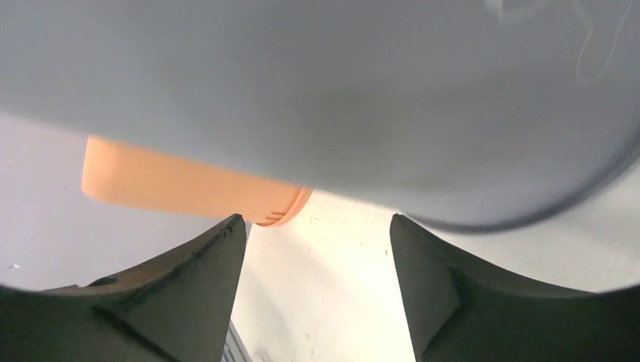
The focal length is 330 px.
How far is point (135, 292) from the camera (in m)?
0.064
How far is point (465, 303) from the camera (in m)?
0.073
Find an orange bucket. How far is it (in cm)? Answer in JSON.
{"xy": [134, 177], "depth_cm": 32.5}
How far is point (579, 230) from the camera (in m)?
0.198
